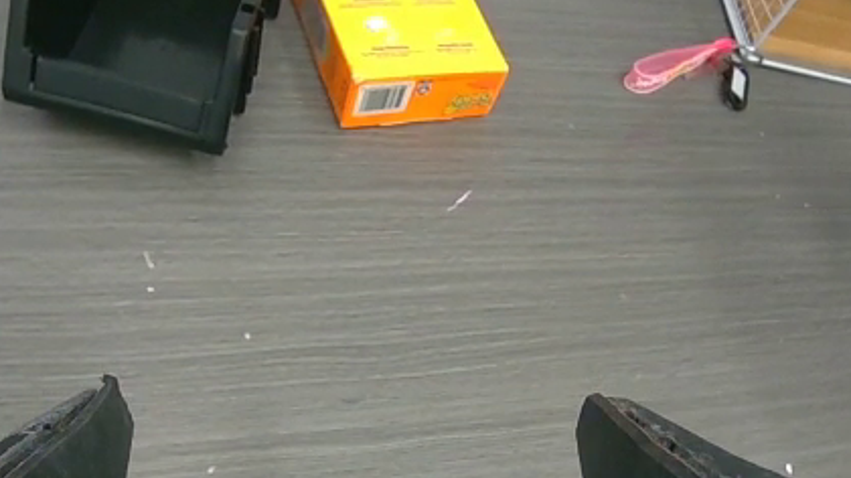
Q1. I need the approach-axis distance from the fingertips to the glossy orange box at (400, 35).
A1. Around 35.2 centimetres.

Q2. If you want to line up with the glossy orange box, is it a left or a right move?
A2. Right.

